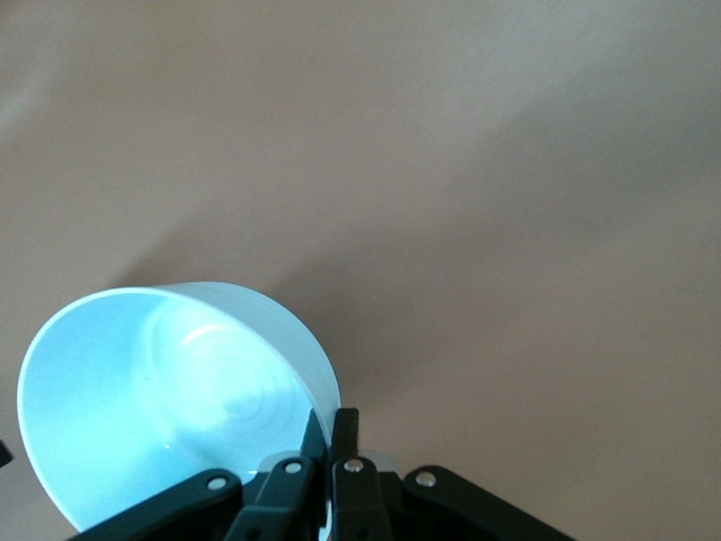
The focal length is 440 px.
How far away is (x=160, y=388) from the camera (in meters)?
0.191

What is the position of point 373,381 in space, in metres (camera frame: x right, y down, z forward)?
(0.010, 0.109, 0.437)

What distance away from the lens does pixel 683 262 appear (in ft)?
1.168

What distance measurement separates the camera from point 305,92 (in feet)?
1.246

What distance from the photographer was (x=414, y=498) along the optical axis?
10.5cm

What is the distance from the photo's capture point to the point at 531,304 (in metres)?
0.388

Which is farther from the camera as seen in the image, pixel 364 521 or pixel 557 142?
pixel 557 142

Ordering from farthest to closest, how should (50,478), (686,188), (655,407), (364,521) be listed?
1. (655,407)
2. (686,188)
3. (50,478)
4. (364,521)

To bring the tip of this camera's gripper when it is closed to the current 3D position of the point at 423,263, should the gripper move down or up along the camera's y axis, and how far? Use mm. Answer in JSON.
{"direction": "up", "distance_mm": 68}

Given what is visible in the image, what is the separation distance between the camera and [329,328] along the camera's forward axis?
16.97 inches

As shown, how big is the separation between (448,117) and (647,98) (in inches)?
5.92

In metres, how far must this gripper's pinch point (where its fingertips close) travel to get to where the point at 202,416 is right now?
0.068

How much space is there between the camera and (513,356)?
40.3 centimetres

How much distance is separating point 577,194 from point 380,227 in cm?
16.8

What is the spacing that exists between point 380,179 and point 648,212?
222 mm

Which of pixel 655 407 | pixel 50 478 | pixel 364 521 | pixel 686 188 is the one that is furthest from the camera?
pixel 655 407

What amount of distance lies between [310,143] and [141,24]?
190mm

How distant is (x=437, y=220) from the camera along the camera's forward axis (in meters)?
0.386

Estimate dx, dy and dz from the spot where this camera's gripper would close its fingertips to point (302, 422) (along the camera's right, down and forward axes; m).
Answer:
(-0.016, 0.005, 0.025)

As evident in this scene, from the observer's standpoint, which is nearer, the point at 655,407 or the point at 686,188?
the point at 686,188

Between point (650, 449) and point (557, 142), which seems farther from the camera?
point (650, 449)

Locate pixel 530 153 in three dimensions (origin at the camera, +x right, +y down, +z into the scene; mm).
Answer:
(138, -98, 359)

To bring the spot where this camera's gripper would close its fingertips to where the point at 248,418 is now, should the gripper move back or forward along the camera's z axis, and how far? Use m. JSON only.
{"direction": "forward", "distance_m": 0.028}

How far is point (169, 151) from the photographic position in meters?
0.418

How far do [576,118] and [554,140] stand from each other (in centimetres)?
2.2

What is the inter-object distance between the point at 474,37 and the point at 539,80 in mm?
61

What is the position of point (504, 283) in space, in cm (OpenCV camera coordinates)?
(12.5, 1.0, 38.8)
